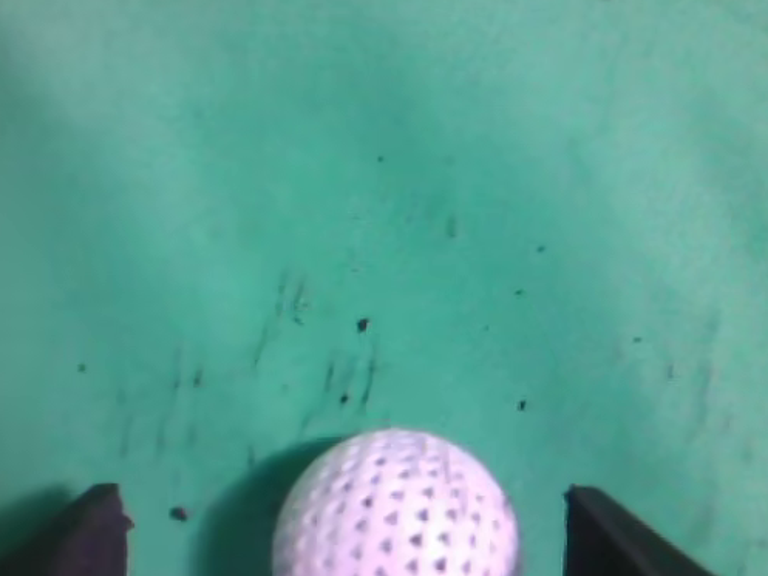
**Question:** To aim at the golf ball at <396, 561>, where should the TCP go, across and up or down? Reply in plain English.
**Answer:** To center the golf ball at <396, 561> on the tool axis, the gripper moves 0.9 centimeters right and 0.9 centimeters down.

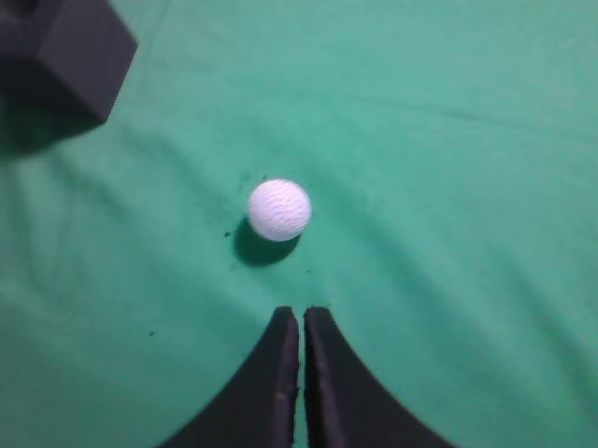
**Question:** To aim at the cube at <64, 55>, where should the TCP go, across and up or down? Reply in plain English.
**Answer:** To center the cube at <64, 55> on the tool axis, the gripper moves 13.9 centimeters left and 4.1 centimeters up.

